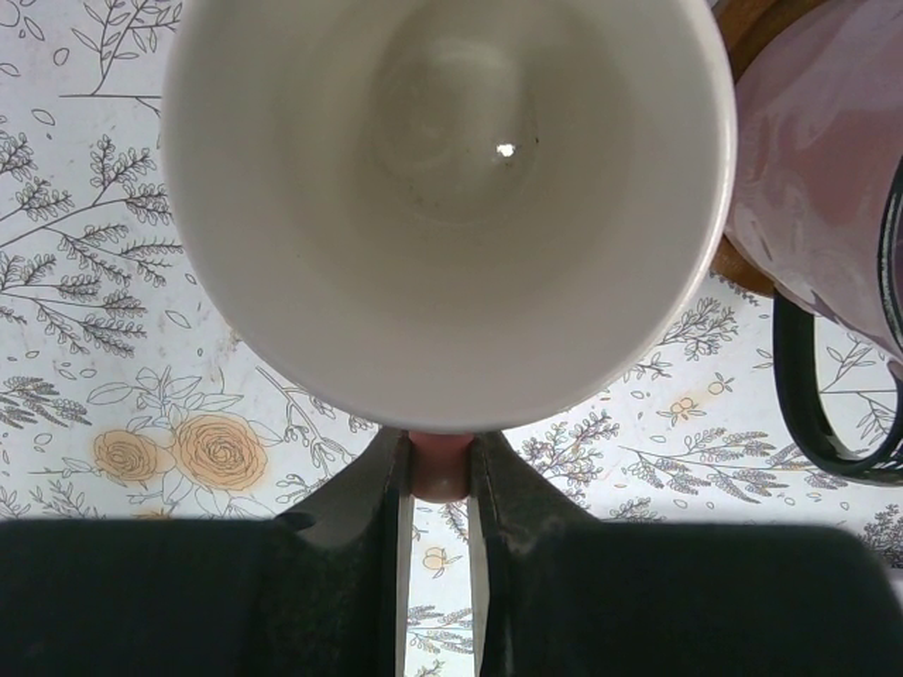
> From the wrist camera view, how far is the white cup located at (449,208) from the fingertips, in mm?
~55 mm
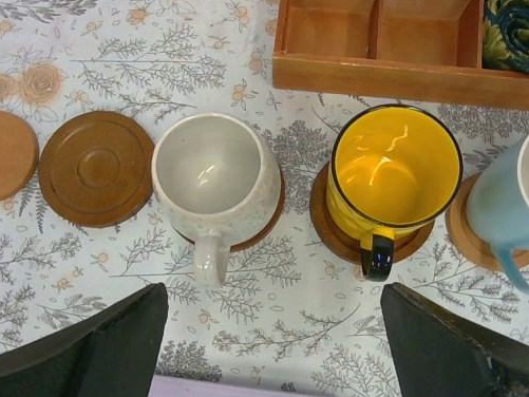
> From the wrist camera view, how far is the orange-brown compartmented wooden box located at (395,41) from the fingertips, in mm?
~342 mm
